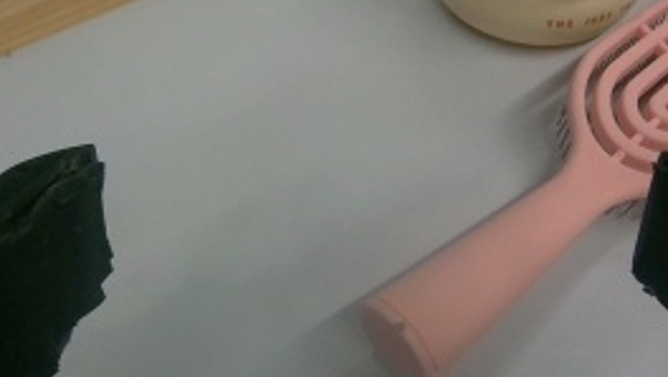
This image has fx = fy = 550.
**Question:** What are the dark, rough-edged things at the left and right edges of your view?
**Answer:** Your gripper's fingers

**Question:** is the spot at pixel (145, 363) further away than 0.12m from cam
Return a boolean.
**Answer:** True

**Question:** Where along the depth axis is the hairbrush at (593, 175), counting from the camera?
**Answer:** 0.196m

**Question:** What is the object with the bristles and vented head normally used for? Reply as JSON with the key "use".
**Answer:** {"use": "brushing and detangling hair"}

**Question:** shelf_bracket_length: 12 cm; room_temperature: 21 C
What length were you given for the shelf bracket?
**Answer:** 12 cm

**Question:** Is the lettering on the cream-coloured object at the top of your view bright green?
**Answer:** No, the lettering on the cream-coloured object is reddish-brown, not bright green.

